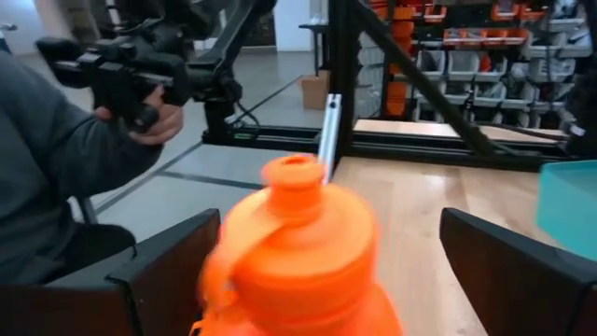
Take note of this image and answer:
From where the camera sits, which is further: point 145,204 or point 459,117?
point 145,204

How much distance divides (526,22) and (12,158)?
7.070ft

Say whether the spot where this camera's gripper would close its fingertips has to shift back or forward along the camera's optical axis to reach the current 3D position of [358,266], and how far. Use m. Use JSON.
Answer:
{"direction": "back", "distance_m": 0.031}

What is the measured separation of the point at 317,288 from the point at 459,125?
446 millimetres

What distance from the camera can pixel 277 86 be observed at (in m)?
3.748

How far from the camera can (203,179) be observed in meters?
2.115

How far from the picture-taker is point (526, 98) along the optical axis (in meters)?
1.745

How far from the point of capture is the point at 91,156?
46.5 centimetres

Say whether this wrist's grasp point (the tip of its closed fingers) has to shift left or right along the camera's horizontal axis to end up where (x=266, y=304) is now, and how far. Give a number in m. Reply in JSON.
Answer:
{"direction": "left", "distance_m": 0.019}

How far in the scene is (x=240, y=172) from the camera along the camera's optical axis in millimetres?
2179

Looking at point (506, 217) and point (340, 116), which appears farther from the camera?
point (340, 116)

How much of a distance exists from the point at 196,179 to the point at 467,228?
2.176 metres

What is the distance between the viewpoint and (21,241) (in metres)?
0.424

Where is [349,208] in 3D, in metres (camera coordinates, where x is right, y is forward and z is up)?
(0.014, 0.089, -0.011)

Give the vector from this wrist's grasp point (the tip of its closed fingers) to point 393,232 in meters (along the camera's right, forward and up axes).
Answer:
(0.096, 0.237, -0.053)

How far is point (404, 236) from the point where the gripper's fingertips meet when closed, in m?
0.259

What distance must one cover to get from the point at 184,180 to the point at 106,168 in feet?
5.667

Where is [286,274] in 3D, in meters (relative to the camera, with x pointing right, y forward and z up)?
(-0.003, 0.073, -0.025)

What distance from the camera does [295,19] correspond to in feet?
14.737

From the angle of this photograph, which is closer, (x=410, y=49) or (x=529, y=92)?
(x=529, y=92)

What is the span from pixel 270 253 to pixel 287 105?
3.294 m

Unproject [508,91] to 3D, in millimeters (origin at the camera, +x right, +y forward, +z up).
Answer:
(1249, 1796, 478)

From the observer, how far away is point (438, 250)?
0.317 m

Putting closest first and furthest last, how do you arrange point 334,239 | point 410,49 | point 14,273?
1. point 334,239
2. point 14,273
3. point 410,49

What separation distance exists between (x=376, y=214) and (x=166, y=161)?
2361 millimetres

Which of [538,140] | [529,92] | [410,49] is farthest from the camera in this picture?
[410,49]

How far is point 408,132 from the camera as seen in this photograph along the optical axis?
1.871 ft
